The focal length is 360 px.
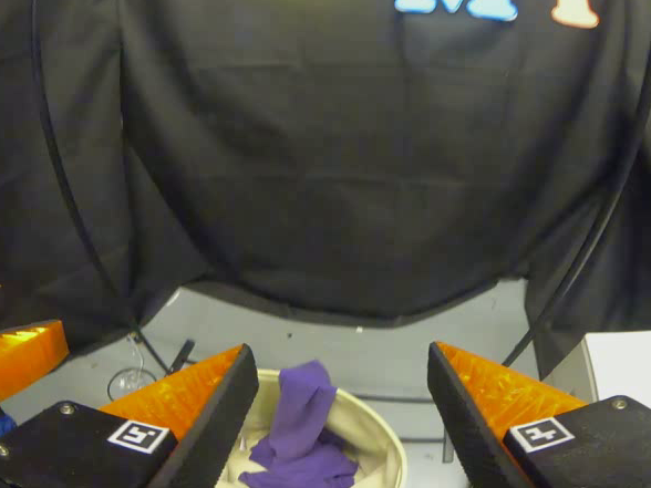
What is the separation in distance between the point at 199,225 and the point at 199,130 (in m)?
0.399

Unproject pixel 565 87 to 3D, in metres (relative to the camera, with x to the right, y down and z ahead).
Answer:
(0.683, -0.473, 0.742)

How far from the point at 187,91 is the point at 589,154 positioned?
1.256 metres

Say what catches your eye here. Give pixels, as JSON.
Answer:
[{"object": "round cream laundry hamper", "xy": [376, 447]}, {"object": "purple garment", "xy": [302, 446]}]

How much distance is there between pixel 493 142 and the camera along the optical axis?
89.2 centimetres

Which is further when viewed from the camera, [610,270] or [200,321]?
[200,321]

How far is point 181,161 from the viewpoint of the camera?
1.056 meters

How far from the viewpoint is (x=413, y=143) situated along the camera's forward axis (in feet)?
3.078

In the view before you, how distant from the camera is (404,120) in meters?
0.902

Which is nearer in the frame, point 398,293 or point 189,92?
point 189,92

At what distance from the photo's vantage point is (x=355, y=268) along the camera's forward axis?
4.046ft

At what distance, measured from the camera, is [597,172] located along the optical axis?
0.841m

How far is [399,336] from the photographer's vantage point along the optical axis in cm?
117.1

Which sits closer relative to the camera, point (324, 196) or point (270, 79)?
point (270, 79)

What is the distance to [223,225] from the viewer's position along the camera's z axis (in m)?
1.204

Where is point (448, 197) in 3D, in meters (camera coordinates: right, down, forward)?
(0.375, -0.153, 1.022)

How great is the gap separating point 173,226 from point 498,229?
116.5 centimetres

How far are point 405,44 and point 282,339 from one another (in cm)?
112.0
